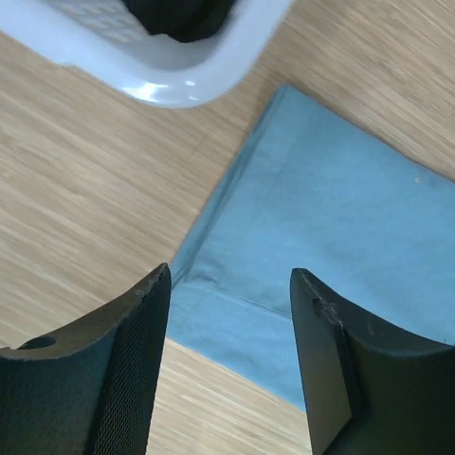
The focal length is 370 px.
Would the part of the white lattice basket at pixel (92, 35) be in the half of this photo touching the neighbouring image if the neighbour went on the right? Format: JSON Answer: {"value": "no"}
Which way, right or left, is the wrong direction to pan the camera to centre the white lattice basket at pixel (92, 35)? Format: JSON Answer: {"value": "right"}
